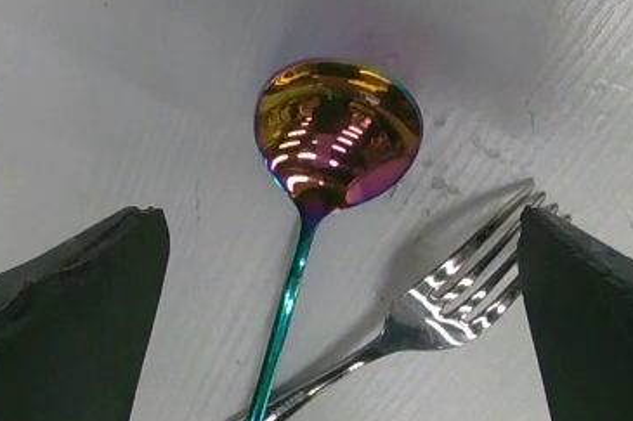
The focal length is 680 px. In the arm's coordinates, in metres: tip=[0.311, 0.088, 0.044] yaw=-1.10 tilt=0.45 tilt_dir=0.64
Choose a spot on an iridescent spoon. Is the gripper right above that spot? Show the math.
Iridescent spoon: pixel (333, 130)
Going straight down, the gripper lands at: (341, 199)
Gap right in the picture ≈ -0.001 m
Gap up in the picture ≈ 0.021 m
Picture right, in the arm's axes = (cos(yaw), sin(yaw)) = (cos(-1.10), sin(-1.10)) = (0.454, -0.891)
Picture up, in the arm's axes = (-sin(yaw), cos(yaw)) = (0.891, 0.454)
Move = gap right × picture right + gap up × picture up = -0.001 × (0.454, -0.891) + 0.021 × (0.891, 0.454) = (0.018, 0.010) m
Target = tip + move = (0.311, 0.088) + (0.018, 0.010) = (0.329, 0.098) m
Distance to move = √(0.018² + 0.010²) = 0.021 m
Lined up (within 0.02 m)? 0.021 ≥ 0.02, so no
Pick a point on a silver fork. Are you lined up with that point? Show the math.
Silver fork: pixel (450, 307)
Going straight down, the gripper lands at: (341, 199)
Gap right in the picture ≈ 0.029 m
Gap up in the picture ≈ -0.040 m
Picture right, in the arm's axes = (cos(yaw), sin(yaw)) = (cos(-1.10), sin(-1.10)) = (0.454, -0.891)
Picture up, in the arm's axes = (-sin(yaw), cos(yaw)) = (0.891, 0.454)
Move = gap right × picture right + gap up × picture up = 0.029 × (0.454, -0.891) + (-0.040) × (0.891, 0.454) = (-0.022, -0.044) m
Target = tip + move = (0.311, 0.088) + (-0.022, -0.044) = (0.289, 0.044) m
Distance to move = √((-0.022)² + (-0.044)²) = 0.049 m
Lined up (within 0.02 m)? 0.049 ≥ 0.02, so no
